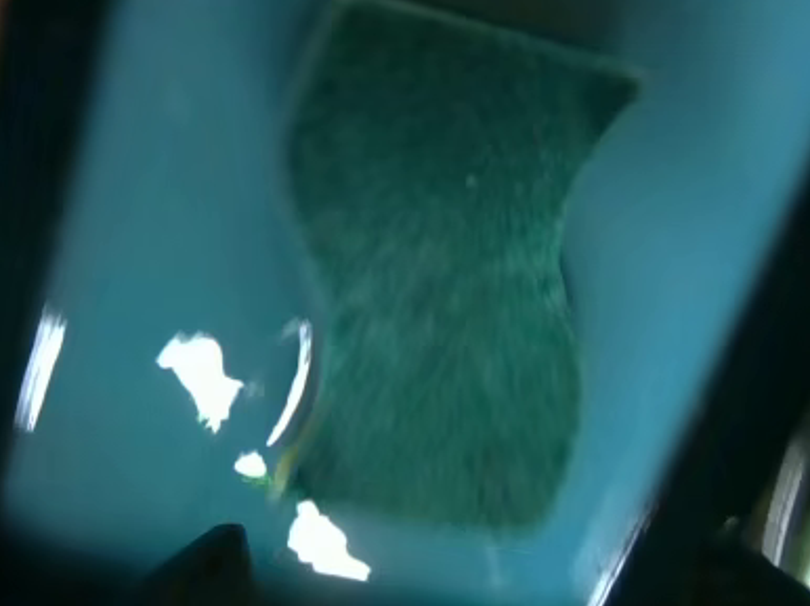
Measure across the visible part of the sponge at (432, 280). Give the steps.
True size ≈ 13.2 cm
Edges: (390, 516), (479, 21)
Apparent size = sqrt((479 - 390)^2 + (516 - 21)^2) = 503 px
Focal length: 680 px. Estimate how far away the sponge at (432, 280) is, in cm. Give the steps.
Depth = focal length * true size / apparent size = 680 * 13.2 / 503 = 17.8 cm
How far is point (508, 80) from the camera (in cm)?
16.3
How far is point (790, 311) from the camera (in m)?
0.177
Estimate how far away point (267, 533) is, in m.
0.190
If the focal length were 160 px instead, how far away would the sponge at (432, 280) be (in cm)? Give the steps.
Depth = focal length * true size / apparent size = 160 * 13.2 / 503 = 4.2 cm
